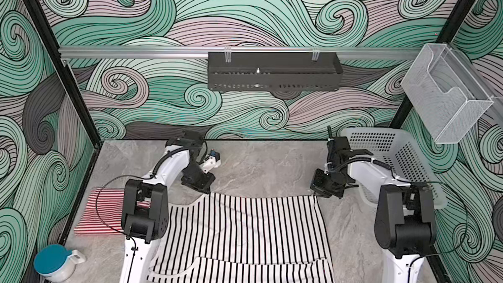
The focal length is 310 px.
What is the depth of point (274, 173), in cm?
113.6
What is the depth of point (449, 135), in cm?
81.9
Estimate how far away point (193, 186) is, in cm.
98.2
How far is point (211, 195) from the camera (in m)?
1.062
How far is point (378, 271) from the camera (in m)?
0.899
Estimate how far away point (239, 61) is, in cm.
96.7
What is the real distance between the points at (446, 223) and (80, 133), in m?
1.296
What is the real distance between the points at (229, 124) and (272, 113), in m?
0.174
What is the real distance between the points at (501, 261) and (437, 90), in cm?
46.3
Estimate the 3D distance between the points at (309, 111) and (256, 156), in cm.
27.0
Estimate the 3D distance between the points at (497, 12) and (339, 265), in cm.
77.8
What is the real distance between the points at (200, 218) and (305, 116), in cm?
57.1
